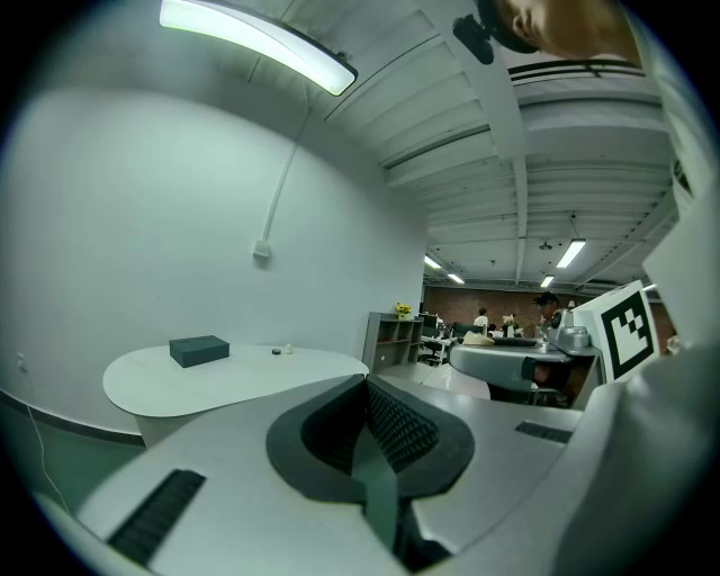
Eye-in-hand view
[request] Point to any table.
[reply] (215, 377)
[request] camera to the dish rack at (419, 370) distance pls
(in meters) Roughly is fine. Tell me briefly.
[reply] No dish rack in view, so I can't say.
